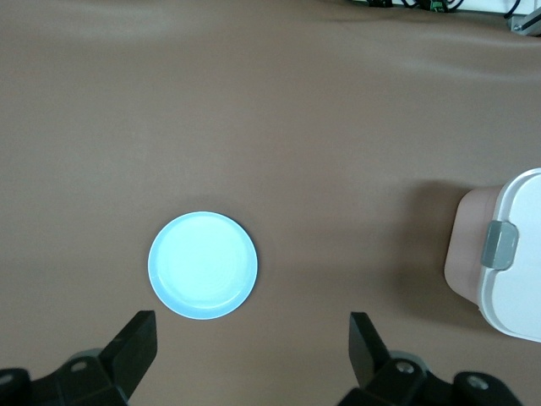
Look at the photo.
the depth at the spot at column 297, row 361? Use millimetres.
roughly 590 mm
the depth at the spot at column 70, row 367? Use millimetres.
roughly 103 mm
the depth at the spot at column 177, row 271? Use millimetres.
roughly 570 mm
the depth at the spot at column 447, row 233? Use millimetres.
roughly 596 mm
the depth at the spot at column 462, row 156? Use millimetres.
roughly 595 mm
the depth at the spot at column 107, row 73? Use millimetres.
roughly 563 mm
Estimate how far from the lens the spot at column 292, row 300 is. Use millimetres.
roughly 587 mm
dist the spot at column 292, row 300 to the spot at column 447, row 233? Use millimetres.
roughly 310 mm
